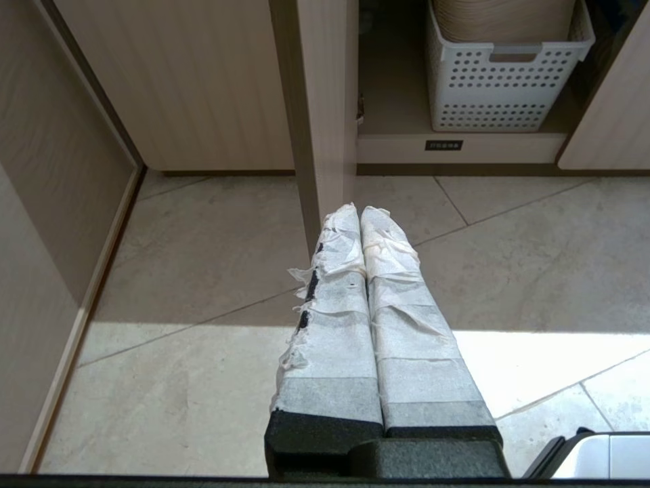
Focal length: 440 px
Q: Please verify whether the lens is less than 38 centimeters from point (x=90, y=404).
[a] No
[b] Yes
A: a
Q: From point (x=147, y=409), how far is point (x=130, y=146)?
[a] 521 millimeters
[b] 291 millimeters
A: a
